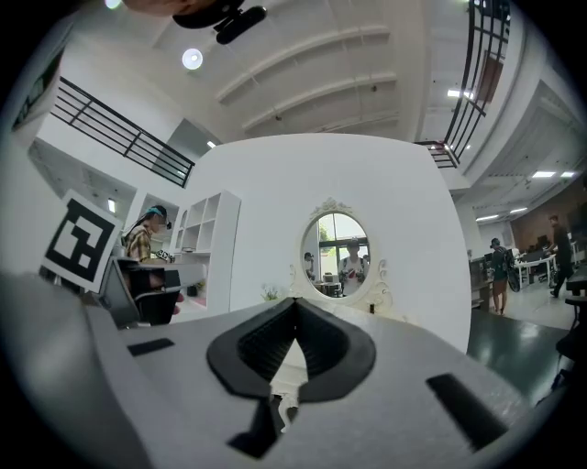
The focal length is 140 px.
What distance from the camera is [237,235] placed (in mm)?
1363

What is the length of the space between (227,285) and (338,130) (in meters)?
5.426

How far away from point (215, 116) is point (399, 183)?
5601 mm

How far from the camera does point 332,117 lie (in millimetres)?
3850

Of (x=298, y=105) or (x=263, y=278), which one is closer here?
(x=263, y=278)

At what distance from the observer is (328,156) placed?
112.7 centimetres

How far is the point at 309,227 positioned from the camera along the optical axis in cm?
99.7

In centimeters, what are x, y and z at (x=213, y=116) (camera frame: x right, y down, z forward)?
(-274.8, -385.2, 342.7)

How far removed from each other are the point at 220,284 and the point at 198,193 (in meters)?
1.955

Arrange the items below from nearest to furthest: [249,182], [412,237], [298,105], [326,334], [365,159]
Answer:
1. [326,334]
2. [412,237]
3. [365,159]
4. [249,182]
5. [298,105]

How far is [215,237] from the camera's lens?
3.812ft

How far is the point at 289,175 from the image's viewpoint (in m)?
1.260

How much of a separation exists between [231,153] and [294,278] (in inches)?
90.52

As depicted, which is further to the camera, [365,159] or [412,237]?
[365,159]

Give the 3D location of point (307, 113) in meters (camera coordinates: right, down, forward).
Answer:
(0.421, -3.979, 3.793)

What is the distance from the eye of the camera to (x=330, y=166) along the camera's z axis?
3.557 ft

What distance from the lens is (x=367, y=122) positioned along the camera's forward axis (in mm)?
3651
